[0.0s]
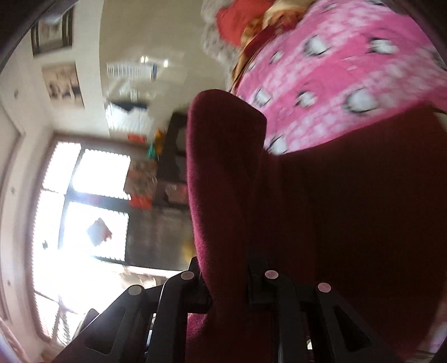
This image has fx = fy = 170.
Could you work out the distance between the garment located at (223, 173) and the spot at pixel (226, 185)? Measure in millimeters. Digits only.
7
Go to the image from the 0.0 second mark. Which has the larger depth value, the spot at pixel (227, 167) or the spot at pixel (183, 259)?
spot at pixel (183, 259)
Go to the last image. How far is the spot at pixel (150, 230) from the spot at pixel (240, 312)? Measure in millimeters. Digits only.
2288
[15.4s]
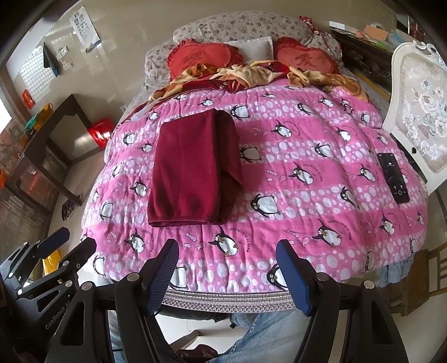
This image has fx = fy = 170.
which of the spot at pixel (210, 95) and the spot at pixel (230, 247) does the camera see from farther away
spot at pixel (210, 95)
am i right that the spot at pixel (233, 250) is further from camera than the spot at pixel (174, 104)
No
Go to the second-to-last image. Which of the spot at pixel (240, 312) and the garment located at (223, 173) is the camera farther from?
garment located at (223, 173)
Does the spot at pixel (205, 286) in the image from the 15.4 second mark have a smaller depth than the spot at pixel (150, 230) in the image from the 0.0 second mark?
Yes
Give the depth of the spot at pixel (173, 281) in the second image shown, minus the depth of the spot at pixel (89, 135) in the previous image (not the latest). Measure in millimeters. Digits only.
-1592
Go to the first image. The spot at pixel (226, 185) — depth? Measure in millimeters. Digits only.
86
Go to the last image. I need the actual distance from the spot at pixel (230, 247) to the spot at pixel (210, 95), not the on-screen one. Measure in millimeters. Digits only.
457
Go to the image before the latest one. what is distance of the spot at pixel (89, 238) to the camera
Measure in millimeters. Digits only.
1763
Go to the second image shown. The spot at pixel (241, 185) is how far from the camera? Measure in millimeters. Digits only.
327
